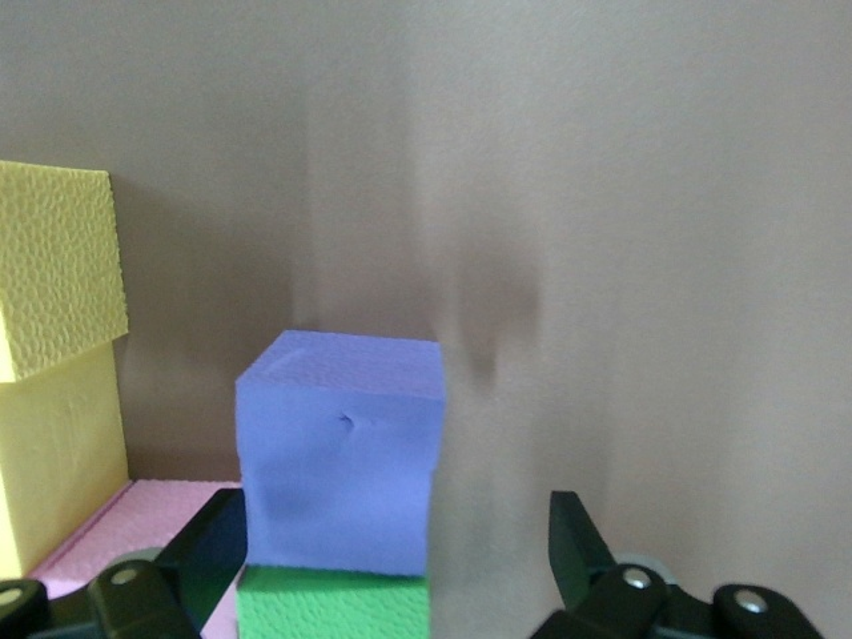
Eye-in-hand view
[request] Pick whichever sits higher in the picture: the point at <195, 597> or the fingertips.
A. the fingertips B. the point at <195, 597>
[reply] A.
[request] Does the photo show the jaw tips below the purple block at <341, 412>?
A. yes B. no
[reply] A.
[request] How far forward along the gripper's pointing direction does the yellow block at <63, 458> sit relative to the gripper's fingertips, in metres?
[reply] 0.011 m
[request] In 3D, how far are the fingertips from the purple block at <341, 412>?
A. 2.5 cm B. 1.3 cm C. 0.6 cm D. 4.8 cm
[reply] D.
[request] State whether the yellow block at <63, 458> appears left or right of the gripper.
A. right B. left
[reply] B.
